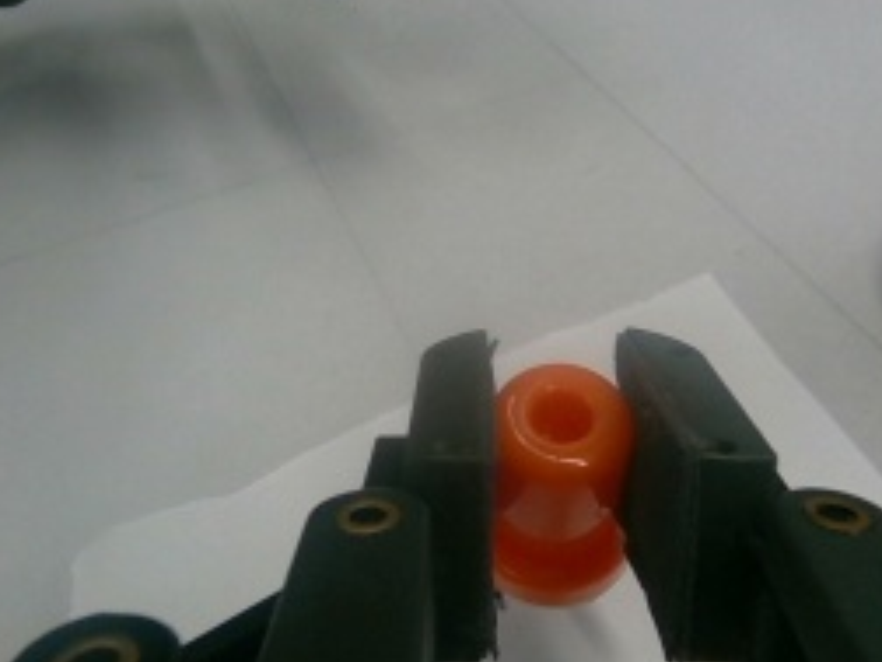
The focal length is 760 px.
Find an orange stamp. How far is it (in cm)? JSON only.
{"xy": [558, 478], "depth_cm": 8.2}
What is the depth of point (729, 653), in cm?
7.1
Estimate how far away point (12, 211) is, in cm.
22.6
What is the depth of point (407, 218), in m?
0.208
